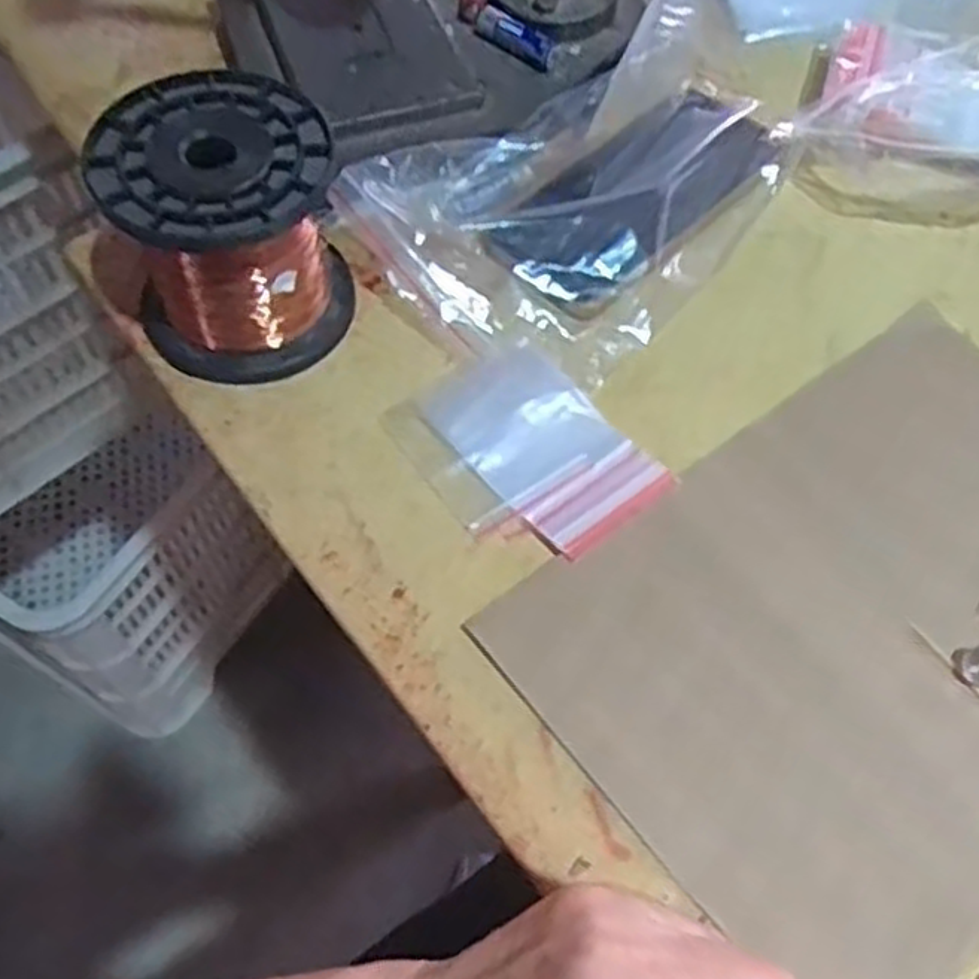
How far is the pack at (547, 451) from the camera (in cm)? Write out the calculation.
Edge pixels: (458, 367), (600, 540)
Physical size ≈ 9.7 cm
Apparent size = √((600 − 458)² + (540 − 367)²) = 224 px
Focal length ≈ 990 px
Distance from the camera = focal length × physical size / apparent size = 990 × 9.7 / 224 = 42.9 cm
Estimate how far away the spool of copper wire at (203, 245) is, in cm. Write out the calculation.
Edge pixels: (216, 69), (216, 383)
Physical size ≈ 13.8 cm
Apparent size = 383 − 69 = 314 px
Distance from the camera = focal length × physical size / apparent size = 990 × 13.8 / 314 = 43.5 cm
